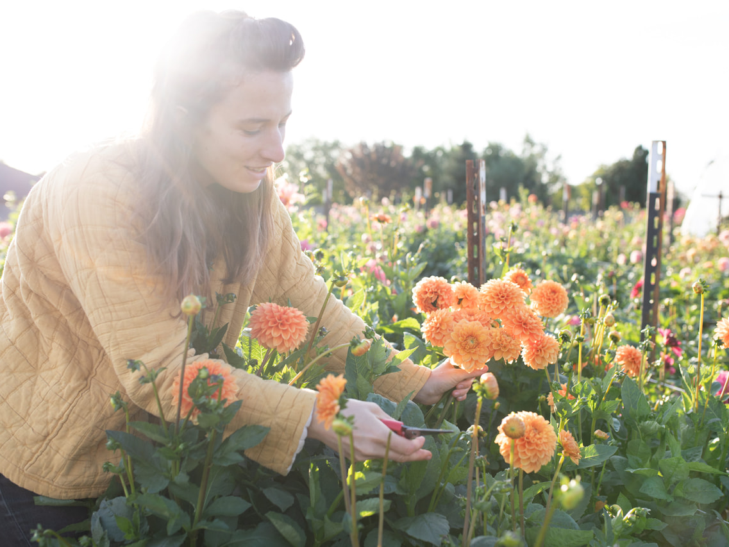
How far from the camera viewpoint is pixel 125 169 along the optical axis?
103 cm

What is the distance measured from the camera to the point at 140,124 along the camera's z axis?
111cm

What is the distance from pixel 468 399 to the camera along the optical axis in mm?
1531

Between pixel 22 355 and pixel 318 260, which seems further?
pixel 318 260

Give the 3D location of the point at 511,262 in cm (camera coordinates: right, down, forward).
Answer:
(125, -9, 438)

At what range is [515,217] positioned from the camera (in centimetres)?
785

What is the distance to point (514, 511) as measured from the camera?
1.01 metres

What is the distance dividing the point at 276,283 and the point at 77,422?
570 millimetres

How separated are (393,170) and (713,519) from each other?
93.8ft

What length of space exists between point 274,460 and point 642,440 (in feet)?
3.06

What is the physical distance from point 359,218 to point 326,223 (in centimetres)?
221

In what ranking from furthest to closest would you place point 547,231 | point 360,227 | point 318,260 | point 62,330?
point 547,231 > point 360,227 > point 318,260 > point 62,330

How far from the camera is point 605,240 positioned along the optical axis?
786 centimetres

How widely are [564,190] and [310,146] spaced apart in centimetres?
4406

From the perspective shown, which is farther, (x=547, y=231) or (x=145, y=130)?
(x=547, y=231)

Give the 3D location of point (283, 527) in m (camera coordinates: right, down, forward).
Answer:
(-0.14, 0.42, 0.86)

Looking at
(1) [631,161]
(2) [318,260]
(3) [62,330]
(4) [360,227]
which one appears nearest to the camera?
(3) [62,330]

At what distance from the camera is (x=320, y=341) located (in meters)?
1.35

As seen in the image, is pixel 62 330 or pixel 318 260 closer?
pixel 62 330

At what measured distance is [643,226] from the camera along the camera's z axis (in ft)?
28.3

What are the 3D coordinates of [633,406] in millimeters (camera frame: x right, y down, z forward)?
(737, 365, 1398)

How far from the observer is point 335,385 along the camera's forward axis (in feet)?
2.41

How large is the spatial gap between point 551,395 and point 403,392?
38cm
